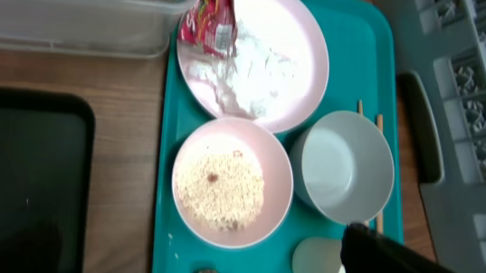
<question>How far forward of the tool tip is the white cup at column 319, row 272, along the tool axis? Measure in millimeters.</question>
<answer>Approx. 123 millimeters.</answer>
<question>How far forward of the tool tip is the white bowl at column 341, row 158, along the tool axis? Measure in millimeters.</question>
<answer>Approx. 238 millimeters.</answer>
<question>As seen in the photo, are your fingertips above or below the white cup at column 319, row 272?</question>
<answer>Above.</answer>
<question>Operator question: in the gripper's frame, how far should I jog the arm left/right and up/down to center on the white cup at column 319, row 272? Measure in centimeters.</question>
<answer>11.4 centimeters to the right; 17.7 centimeters down.</answer>
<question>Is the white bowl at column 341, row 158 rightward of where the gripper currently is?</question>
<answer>Yes.</answer>
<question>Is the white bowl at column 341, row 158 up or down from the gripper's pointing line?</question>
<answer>Down.</answer>
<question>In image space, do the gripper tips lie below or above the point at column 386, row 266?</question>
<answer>Above.</answer>
